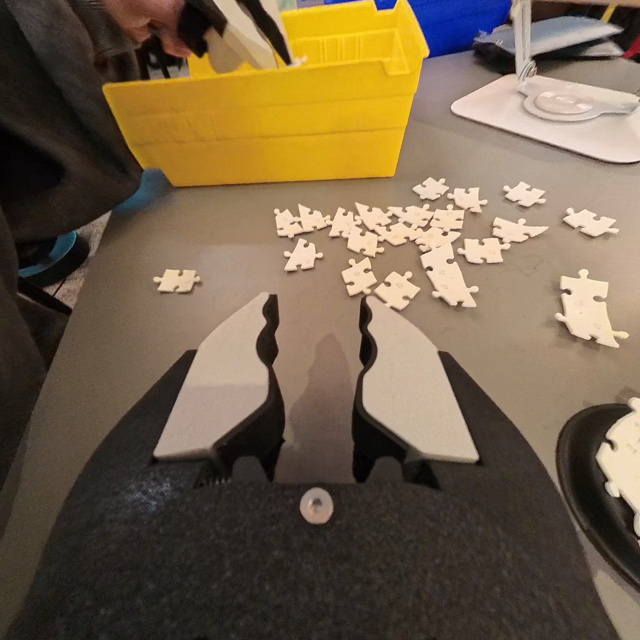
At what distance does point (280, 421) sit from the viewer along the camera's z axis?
3.23 inches

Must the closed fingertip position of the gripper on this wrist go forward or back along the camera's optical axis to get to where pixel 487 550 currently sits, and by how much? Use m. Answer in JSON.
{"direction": "back", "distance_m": 0.099}

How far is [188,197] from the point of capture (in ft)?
1.037

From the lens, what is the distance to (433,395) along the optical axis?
7.6 cm

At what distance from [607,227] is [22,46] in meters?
0.483

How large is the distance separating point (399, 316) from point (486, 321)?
0.121 metres

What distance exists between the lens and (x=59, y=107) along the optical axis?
0.229 m

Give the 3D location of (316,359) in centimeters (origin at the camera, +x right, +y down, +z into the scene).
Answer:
(-0.2, 2.8, 18.9)

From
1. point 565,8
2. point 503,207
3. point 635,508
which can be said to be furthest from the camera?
point 565,8

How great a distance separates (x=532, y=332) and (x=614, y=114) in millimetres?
356

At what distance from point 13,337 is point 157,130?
223mm

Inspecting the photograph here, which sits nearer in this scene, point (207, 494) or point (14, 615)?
point (207, 494)

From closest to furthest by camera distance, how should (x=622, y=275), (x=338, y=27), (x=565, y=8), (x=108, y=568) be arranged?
(x=108, y=568) → (x=622, y=275) → (x=338, y=27) → (x=565, y=8)

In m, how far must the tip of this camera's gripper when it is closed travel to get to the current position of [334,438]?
0.083

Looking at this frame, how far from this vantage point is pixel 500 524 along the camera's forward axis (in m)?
0.051

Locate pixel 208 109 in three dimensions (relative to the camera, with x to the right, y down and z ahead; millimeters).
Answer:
(-103, -195, 249)

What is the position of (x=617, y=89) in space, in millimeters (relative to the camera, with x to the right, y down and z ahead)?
(401, -311, 362)

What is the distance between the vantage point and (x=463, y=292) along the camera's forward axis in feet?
0.669

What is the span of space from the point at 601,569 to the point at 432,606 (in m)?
0.153

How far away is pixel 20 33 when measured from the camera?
0.654ft

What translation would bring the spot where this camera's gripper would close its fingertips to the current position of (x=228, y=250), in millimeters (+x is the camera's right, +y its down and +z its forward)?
(-88, -57, 117)

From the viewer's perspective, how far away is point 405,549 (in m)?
0.044

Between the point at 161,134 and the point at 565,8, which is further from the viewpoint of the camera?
the point at 565,8

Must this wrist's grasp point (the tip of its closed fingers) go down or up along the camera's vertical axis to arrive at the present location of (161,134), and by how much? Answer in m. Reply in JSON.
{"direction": "up", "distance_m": 0.177}

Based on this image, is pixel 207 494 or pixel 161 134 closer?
pixel 207 494

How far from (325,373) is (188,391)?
0.378 feet

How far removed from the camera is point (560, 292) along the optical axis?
0.655 feet
